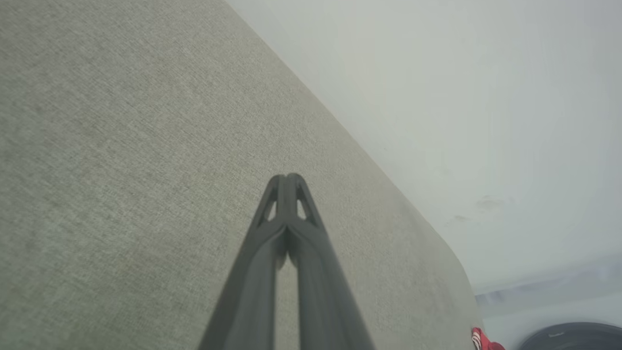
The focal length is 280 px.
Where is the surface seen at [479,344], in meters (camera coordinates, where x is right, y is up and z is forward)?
(0.288, -0.291, 0.496)

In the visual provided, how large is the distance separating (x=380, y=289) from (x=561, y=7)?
61.6 centimetres

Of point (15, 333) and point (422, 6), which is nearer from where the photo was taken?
point (15, 333)

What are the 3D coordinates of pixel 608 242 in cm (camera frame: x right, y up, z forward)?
(95.4, -21.9, 90.3)

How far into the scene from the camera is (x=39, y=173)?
0.131 meters

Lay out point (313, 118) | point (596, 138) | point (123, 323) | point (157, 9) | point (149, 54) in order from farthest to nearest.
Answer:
point (596, 138) > point (313, 118) > point (157, 9) > point (149, 54) > point (123, 323)

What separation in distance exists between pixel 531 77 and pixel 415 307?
1.817 feet

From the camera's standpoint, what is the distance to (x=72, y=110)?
153 millimetres

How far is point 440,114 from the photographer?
67.1 centimetres

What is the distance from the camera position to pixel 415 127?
0.701 meters

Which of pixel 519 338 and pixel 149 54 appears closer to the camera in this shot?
pixel 149 54

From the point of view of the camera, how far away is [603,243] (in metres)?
0.906

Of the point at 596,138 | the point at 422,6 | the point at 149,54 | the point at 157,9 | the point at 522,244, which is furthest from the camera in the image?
the point at 522,244

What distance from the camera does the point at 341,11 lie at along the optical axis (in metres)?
0.543

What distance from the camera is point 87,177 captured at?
0.147 metres

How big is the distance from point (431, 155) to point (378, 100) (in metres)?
0.219

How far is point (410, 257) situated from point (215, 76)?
0.354m

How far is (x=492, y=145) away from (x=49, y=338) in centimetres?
83.8

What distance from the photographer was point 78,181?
0.143 metres

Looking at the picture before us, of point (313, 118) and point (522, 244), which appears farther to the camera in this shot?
point (522, 244)

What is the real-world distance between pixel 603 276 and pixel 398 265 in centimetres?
95.8

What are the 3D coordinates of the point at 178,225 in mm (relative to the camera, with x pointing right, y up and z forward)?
(-84, -32, 177)

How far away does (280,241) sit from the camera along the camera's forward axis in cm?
7.9
